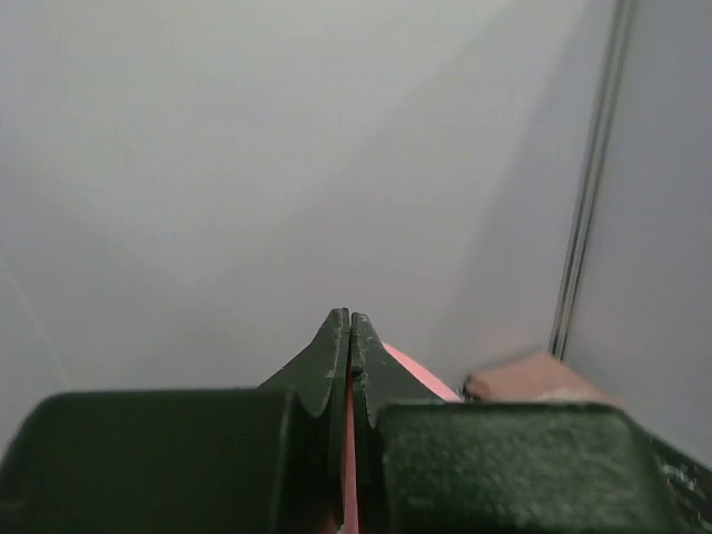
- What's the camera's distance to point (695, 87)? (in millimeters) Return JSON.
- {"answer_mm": 728}
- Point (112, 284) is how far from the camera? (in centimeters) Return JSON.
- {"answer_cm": 54.3}
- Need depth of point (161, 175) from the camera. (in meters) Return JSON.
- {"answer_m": 0.536}
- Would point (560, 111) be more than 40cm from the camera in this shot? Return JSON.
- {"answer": true}
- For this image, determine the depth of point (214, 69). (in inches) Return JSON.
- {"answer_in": 20.9}
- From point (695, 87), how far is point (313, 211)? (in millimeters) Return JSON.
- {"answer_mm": 682}
